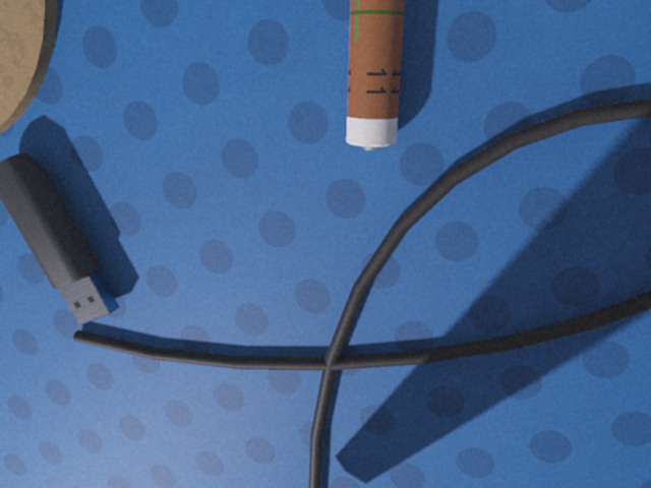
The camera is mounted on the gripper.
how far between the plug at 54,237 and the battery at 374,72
93 mm
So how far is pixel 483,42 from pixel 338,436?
106 mm
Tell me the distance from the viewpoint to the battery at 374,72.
101 mm
